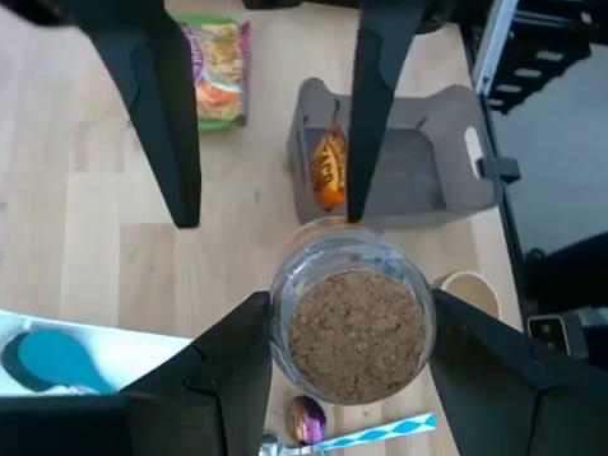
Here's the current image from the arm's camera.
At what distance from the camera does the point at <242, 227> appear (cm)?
The depth is 40.7 centimeters.
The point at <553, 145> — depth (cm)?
The point at <553, 145> sits about 164.4 centimeters away.
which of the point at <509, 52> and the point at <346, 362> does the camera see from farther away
The point at <509, 52>, by depth.
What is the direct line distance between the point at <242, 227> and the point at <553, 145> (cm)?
They're about 166.4 centimeters apart.
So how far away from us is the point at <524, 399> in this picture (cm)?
I'd estimate 6.1 centimeters.
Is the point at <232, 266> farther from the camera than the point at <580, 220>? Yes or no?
No
